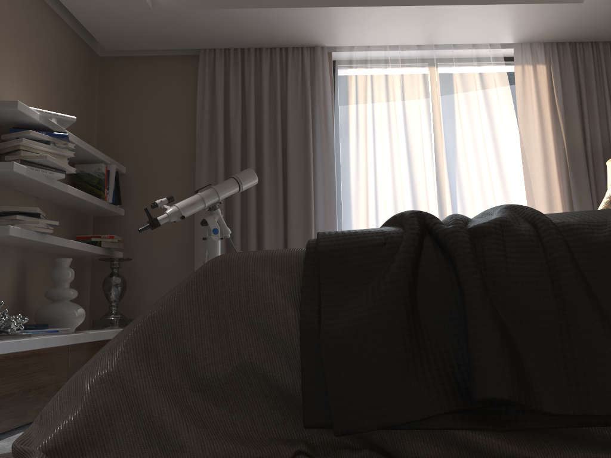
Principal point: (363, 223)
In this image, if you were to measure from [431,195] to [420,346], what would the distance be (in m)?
3.50

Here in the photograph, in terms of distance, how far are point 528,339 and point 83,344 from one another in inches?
114

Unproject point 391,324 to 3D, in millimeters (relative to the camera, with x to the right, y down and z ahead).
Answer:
(32, 115, 595)

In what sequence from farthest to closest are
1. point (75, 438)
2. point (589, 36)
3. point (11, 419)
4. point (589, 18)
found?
point (589, 36)
point (589, 18)
point (11, 419)
point (75, 438)

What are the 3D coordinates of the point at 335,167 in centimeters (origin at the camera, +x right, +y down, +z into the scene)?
(-21, -42, 395)

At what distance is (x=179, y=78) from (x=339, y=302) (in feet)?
13.0

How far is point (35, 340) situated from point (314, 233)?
185 cm

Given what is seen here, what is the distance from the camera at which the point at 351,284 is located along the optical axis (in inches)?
25.5

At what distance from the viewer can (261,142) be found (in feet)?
13.2

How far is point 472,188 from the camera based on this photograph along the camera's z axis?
403 cm

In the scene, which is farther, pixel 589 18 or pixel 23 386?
pixel 589 18

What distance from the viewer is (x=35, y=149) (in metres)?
2.87

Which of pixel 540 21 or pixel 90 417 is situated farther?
pixel 540 21

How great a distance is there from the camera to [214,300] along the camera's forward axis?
68cm

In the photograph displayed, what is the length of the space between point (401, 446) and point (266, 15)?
11.7 ft

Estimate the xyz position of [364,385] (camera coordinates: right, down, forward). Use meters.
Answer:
(0.00, 0.18, 0.57)

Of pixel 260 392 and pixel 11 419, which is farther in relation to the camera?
pixel 11 419

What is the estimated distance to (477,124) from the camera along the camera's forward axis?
407 cm

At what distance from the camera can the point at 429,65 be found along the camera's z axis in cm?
413

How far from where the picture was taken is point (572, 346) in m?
0.56

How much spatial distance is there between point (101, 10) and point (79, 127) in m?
0.83

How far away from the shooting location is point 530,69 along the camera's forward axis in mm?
4184

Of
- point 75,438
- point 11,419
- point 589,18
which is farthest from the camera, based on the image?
point 589,18
